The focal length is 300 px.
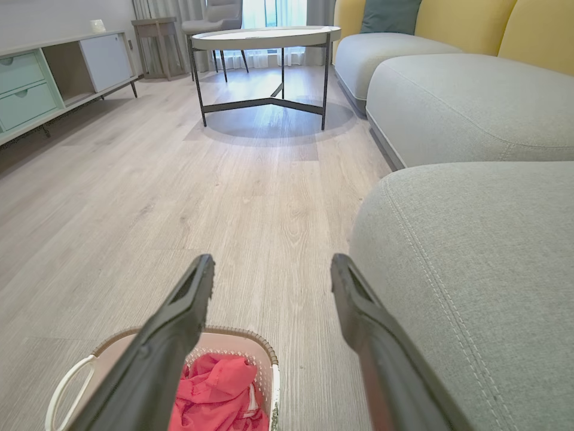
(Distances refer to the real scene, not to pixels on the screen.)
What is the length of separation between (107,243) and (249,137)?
3.089ft

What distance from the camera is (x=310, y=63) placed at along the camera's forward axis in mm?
3211

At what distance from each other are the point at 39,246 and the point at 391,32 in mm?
2899

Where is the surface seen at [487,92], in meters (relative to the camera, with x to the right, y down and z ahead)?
(0.525, -0.323, 0.790)

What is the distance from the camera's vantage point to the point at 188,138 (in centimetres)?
164.2

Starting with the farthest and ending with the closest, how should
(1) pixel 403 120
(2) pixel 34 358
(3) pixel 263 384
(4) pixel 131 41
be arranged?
(4) pixel 131 41
(1) pixel 403 120
(2) pixel 34 358
(3) pixel 263 384

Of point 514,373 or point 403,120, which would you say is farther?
point 403,120

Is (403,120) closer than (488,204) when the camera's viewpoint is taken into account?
No

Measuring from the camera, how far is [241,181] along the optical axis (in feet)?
3.93

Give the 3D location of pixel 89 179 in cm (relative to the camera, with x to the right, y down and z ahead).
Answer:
(-88.7, -16.3, 126.7)

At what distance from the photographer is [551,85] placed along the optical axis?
0.80 m

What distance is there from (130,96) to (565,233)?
303.3 centimetres

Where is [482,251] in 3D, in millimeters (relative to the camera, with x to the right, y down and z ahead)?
(207, 38, 322)

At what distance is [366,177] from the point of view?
3.839 ft

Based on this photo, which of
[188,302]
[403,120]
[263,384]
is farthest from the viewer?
[403,120]

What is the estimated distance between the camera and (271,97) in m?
1.82

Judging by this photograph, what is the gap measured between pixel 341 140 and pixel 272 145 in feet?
1.15

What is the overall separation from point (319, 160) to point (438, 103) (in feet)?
1.84

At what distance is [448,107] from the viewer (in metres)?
0.79

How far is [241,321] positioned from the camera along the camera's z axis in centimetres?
65.2

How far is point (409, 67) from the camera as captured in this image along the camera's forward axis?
3.869 feet

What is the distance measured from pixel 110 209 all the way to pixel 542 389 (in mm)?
1199

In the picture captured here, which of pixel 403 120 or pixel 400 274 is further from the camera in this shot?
pixel 403 120
